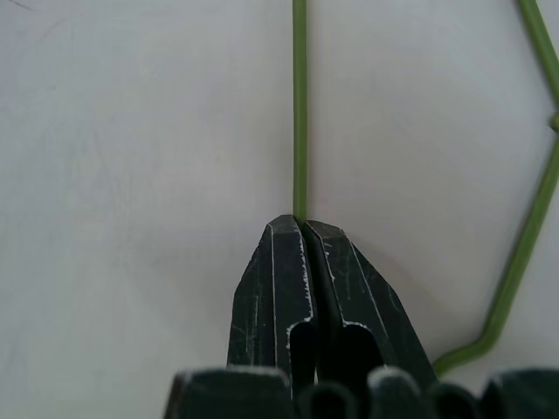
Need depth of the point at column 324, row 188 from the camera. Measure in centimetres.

10.2 centimetres

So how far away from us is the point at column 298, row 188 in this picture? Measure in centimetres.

10.2 centimetres

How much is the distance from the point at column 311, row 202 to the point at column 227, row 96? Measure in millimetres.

41 millimetres

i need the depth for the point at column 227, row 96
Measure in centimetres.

10.3 centimetres

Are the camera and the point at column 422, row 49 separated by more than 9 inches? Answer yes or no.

No

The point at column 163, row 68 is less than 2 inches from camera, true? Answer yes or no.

No

